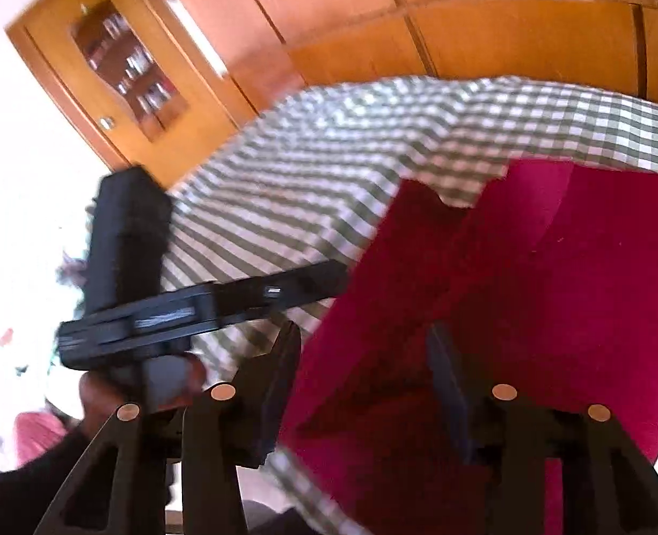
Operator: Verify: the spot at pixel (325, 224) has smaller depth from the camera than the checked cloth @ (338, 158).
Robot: Yes.
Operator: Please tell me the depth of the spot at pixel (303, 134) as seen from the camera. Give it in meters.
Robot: About 0.586 m.
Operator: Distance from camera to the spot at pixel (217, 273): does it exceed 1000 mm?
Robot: No.
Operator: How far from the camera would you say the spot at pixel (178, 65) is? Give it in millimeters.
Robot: About 1799 mm.
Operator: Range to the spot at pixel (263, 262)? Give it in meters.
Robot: About 0.403 m.
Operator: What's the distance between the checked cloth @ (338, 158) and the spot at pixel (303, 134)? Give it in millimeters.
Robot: About 157 mm.
